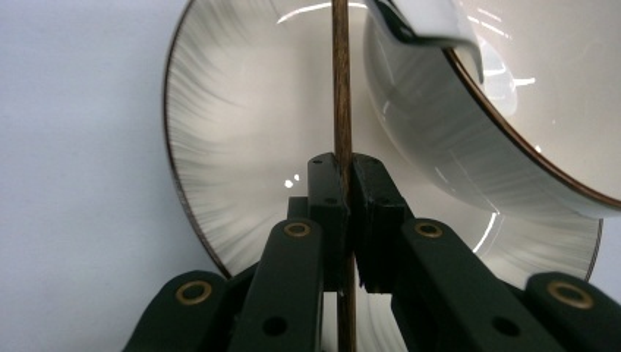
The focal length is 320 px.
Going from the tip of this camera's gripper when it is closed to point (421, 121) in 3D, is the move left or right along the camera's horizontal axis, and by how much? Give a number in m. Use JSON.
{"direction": "right", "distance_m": 0.021}

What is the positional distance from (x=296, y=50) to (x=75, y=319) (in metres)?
0.13

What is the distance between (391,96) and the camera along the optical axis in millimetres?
95

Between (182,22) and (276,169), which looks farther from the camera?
(276,169)

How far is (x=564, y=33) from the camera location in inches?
5.31

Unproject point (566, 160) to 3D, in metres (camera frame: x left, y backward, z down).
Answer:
(-0.100, -0.123, -0.006)

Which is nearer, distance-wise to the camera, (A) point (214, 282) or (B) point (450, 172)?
(A) point (214, 282)

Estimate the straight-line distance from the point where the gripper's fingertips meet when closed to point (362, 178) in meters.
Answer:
0.02

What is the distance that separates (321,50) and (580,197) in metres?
0.11

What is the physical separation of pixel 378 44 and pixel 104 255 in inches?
4.41

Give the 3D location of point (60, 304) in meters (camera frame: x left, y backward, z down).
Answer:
(0.080, -0.101, 0.041)

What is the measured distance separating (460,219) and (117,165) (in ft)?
0.47

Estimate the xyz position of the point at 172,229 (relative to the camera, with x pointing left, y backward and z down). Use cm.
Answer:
(5.0, -11.5, 1.9)

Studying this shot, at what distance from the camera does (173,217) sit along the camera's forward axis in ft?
0.38

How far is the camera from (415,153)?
0.10 metres

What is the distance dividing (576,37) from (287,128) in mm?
127

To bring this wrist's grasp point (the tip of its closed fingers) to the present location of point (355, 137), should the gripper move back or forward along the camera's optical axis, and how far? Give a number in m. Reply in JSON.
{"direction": "forward", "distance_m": 0.027}

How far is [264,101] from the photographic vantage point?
5.12 inches

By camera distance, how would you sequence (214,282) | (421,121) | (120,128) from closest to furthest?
1. (214,282)
2. (421,121)
3. (120,128)

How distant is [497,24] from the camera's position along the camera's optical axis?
0.15 m

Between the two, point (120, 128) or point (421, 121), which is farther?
point (120, 128)

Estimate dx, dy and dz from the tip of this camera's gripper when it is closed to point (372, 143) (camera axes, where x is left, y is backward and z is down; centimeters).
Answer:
(-1.7, -2.8, -1.7)

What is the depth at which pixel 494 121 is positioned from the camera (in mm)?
69

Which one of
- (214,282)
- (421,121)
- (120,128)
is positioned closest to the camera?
(214,282)

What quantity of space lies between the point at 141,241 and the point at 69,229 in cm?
2.3

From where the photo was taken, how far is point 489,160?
0.255ft

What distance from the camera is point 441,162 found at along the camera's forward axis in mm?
93
